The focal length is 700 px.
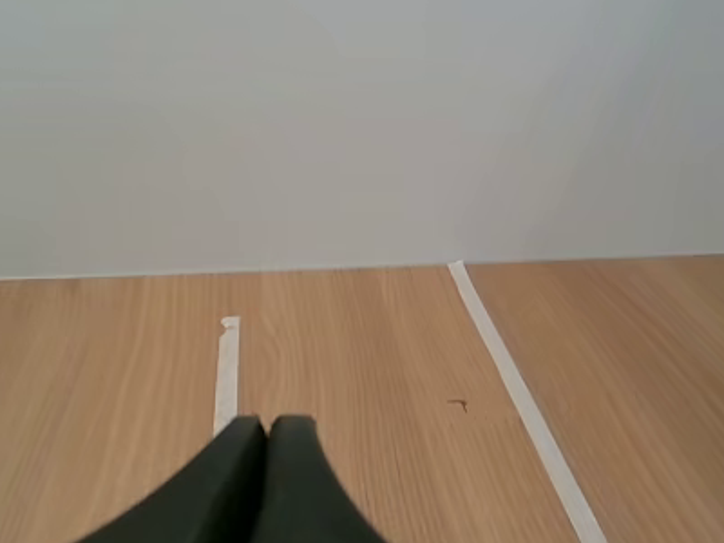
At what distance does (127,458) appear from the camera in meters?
0.345

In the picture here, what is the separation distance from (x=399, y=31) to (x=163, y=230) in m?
0.206

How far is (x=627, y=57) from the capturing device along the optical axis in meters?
0.460

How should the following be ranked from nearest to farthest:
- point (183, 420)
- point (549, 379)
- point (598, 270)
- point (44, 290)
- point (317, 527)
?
point (317, 527), point (183, 420), point (549, 379), point (44, 290), point (598, 270)

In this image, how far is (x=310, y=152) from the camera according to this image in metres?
0.466

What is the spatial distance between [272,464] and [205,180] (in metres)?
0.387

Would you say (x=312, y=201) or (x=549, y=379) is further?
(x=312, y=201)

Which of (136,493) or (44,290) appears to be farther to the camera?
(44,290)

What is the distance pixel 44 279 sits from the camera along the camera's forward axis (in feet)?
1.591

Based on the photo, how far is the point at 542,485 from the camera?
341mm

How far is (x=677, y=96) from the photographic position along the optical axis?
1.574ft

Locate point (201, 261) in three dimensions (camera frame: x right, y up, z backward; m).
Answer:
(-0.114, 0.007, -0.497)

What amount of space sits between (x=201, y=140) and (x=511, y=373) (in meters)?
0.244

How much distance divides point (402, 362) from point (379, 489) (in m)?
0.100

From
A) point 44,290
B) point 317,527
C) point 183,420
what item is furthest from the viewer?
point 44,290

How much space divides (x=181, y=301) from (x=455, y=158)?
210 millimetres

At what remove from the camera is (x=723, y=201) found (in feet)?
1.734

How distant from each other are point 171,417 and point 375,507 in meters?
0.122

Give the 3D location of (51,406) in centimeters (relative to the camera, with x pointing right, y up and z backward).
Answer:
(-16.7, -7.3, -37.6)

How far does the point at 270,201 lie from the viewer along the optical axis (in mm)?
480

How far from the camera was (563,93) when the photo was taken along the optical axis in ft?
1.532

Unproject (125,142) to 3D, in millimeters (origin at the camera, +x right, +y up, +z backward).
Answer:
(-152, 83, -446)

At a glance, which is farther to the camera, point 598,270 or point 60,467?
point 598,270
